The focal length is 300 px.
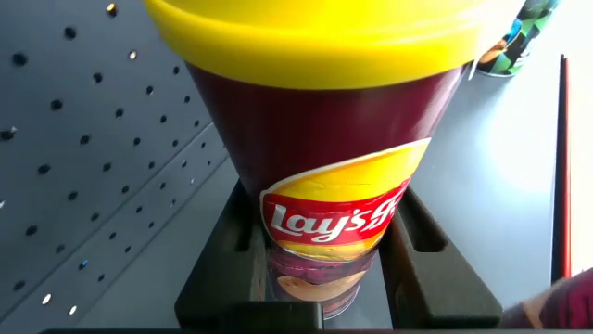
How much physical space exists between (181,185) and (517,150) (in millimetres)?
337

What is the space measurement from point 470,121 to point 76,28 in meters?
0.36

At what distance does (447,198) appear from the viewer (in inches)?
10.75

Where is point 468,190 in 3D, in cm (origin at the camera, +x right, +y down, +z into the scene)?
(16.0, 1.7, 27.8)

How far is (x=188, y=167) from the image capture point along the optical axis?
0.27 meters

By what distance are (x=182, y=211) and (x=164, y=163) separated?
4.9 centimetres

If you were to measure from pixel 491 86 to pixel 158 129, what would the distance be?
0.39 m

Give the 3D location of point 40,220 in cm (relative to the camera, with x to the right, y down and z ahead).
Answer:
(-15.9, 3.0, 18.4)

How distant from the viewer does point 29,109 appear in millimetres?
159

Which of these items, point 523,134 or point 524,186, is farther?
point 523,134

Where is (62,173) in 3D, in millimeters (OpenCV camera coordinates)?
(-146, 1, 186)

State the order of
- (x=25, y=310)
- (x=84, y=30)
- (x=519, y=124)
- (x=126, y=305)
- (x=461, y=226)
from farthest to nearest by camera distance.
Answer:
(x=519, y=124), (x=461, y=226), (x=126, y=305), (x=25, y=310), (x=84, y=30)

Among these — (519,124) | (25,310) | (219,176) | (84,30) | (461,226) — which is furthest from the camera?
(519,124)

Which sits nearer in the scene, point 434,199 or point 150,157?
point 150,157

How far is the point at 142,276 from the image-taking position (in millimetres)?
237

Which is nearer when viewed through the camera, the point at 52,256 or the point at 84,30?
the point at 84,30

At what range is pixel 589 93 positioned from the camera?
0.37m

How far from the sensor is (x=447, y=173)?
0.29 meters

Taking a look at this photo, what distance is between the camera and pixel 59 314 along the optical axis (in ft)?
0.70

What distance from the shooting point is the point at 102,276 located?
0.23 m

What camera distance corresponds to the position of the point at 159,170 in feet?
0.82

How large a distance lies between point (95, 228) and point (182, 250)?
0.07 metres

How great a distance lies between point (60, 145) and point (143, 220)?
3.64 inches
